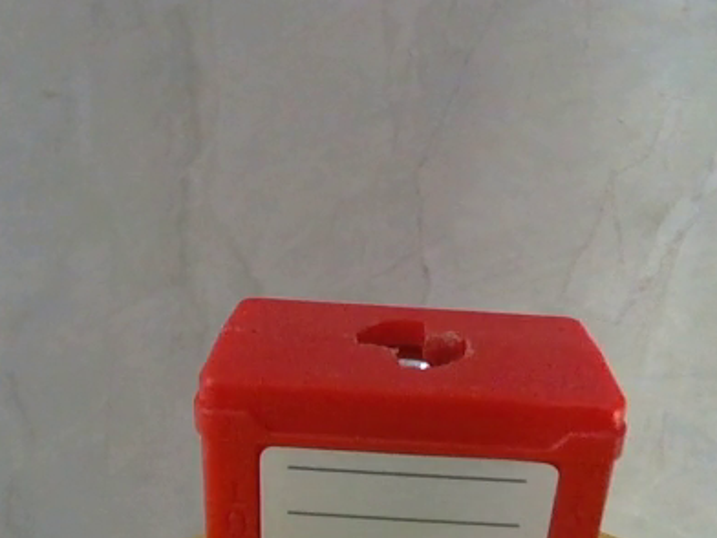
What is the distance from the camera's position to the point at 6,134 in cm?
41.7

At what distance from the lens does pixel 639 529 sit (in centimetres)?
26.5

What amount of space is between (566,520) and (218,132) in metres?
0.33

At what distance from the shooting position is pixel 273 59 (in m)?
0.37

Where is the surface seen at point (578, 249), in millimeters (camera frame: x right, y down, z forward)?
(92, -8, 298)

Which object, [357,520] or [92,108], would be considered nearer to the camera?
[357,520]

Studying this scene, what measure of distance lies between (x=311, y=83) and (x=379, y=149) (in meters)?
0.05

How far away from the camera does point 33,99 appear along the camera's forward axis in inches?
16.40

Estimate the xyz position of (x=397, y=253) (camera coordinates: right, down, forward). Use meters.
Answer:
(0.018, -0.007, 0.323)

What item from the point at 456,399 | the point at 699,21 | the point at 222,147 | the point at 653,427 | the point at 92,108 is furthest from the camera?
the point at 92,108

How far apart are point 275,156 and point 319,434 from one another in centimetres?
30.4

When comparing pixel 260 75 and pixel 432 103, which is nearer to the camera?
pixel 432 103

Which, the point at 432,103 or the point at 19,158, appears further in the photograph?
the point at 19,158

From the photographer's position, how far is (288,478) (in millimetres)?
63

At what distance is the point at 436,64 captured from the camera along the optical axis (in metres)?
0.34

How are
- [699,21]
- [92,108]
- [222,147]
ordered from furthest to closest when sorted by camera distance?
[92,108], [222,147], [699,21]

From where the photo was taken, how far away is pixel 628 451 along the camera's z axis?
27.3 cm

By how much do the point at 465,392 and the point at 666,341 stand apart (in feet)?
0.81

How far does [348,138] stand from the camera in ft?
1.13

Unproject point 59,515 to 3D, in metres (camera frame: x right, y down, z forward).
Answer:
(-0.146, 0.120, 0.349)

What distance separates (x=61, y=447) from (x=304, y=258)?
155 millimetres

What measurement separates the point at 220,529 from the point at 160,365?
0.30 meters

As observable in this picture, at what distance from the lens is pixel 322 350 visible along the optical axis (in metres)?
0.07
